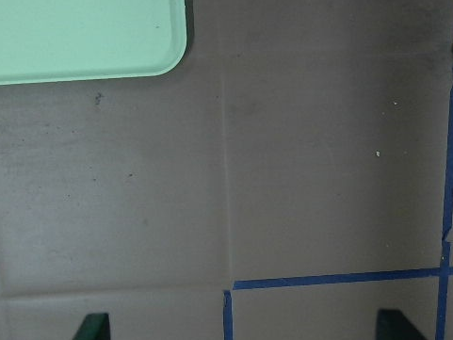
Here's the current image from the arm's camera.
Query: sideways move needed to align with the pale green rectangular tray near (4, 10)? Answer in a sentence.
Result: The lateral move that lines the hand up with the pale green rectangular tray near (4, 10) is 20.4 cm to the left.
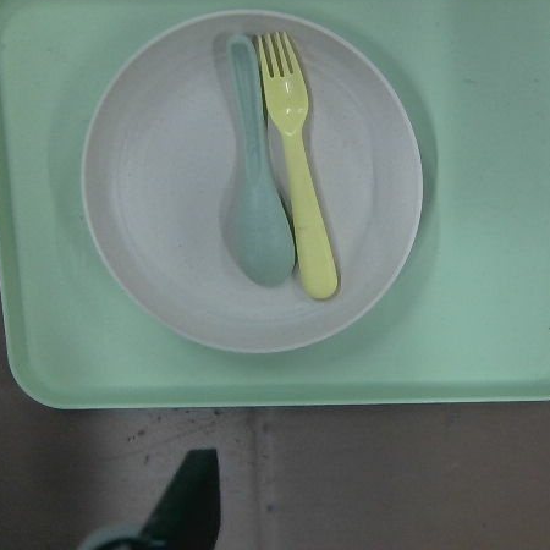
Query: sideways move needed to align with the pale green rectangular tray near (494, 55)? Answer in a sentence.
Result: The lateral move that lines the hand up with the pale green rectangular tray near (494, 55) is 7.8 cm to the right.
